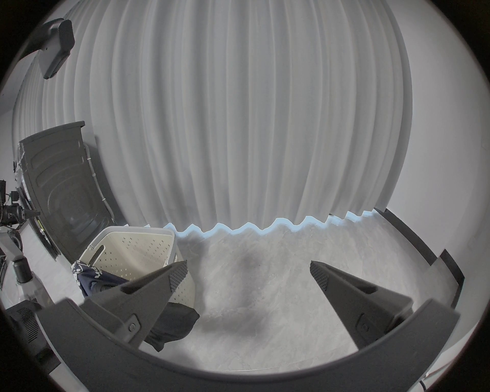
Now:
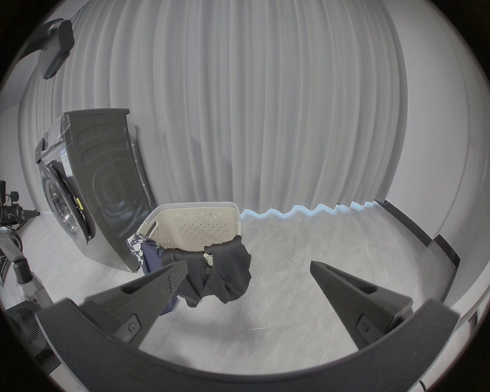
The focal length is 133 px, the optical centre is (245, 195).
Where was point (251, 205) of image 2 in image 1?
[223, 219]
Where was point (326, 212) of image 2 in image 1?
[314, 226]
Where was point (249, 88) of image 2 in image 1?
[209, 80]
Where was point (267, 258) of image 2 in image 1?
[231, 288]
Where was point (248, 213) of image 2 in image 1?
[221, 228]
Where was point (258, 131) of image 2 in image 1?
[222, 132]
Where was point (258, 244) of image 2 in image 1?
[225, 269]
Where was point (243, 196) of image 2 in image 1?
[213, 208]
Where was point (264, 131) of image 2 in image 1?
[227, 131]
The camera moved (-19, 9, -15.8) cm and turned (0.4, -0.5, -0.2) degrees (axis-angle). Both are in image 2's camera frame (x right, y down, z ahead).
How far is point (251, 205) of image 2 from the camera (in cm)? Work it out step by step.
Same point in image 1: (223, 219)
Lens distortion: small
With the camera's turn undone = (223, 219) rotated by (-0.4, 0.5, 0.2) degrees = (224, 220)
Parallax in x = 224 - 251 = -27 px
Pixels from centre = 224 - 245 = -21 px
Depth = (focal length * move right - pixels from centre * move ahead) / parallax = (133 * (-19) - (-21) * (-15.8)) / (-27) = (-2527 - 331.8) / (-27) = -2858.8 / (-27) = 105.9 cm
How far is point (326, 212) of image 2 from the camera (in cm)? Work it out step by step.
Same point in image 1: (314, 226)
Lens distortion: too large to triangulate
Depth: about 107.5 cm
